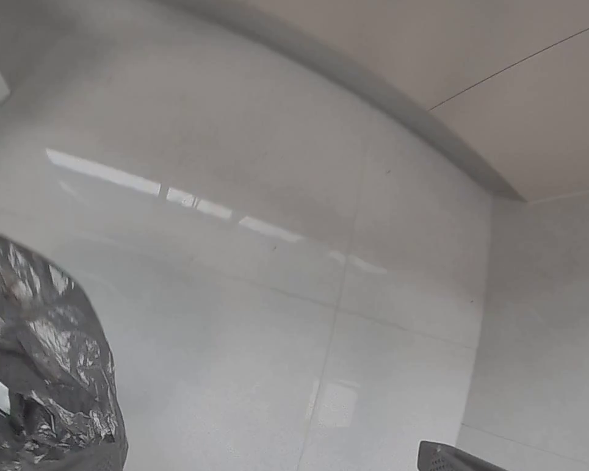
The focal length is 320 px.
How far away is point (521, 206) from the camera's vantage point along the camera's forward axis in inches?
30.39

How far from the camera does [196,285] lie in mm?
439

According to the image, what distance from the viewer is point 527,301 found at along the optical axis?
26.39 inches

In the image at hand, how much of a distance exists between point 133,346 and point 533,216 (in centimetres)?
93.5

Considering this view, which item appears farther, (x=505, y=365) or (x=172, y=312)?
(x=505, y=365)

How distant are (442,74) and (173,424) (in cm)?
70.0

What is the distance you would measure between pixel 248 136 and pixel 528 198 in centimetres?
71.1

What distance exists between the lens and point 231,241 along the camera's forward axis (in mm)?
476

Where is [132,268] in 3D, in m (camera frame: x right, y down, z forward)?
(-0.223, 0.040, 0.400)

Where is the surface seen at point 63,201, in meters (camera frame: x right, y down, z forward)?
(-0.313, -0.058, 0.371)

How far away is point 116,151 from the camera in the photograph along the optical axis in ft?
1.374

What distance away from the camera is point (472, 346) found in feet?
2.364

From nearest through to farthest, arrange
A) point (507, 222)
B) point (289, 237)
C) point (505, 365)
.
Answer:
point (289, 237)
point (505, 365)
point (507, 222)

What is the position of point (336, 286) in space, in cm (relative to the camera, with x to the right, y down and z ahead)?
(7.5, 8.8, 55.1)

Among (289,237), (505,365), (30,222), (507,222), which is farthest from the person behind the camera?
(507,222)

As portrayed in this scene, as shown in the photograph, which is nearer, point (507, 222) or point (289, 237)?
point (289, 237)

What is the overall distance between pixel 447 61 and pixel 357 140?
22.7 cm

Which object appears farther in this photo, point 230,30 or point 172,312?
point 230,30

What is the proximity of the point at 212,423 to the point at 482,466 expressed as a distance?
1.458 feet

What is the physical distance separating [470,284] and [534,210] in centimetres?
26.6

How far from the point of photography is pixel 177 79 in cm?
48.5

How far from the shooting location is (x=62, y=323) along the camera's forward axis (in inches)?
5.50

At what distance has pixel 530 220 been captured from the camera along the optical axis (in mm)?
735
